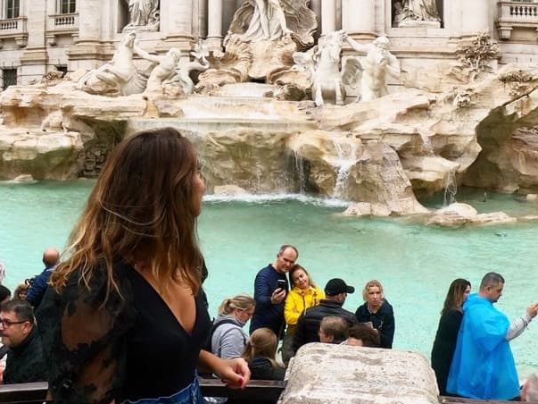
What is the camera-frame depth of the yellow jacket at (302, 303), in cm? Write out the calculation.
Edge pixels: (285, 323), (321, 289)
Real size parallel to the image plane ≈ 35.5 cm
Size in the image = √((321 - 285)² + (323 - 289)²) = 50 px
Focal length ≈ 570 px
Depth = focal length × real size / size in the image = 570 × 35.5 / 50 = 404.7 cm
